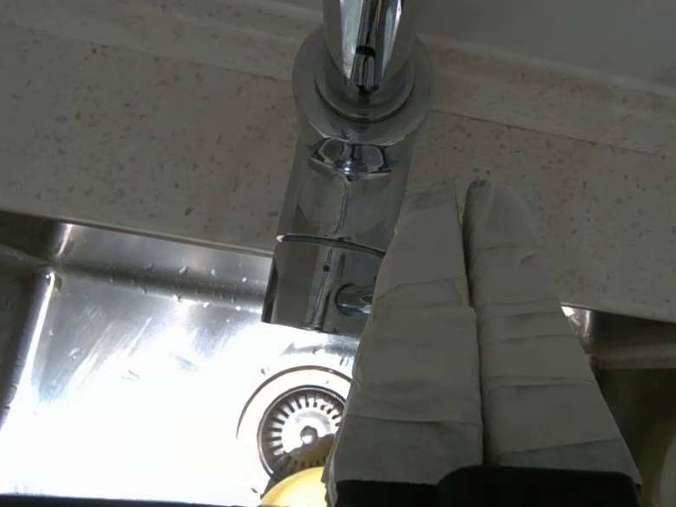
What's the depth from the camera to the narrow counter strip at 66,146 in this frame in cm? 25.7 centimetres
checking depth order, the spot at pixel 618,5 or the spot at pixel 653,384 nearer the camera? the spot at pixel 618,5
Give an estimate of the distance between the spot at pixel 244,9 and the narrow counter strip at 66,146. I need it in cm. 9.9 centimetres
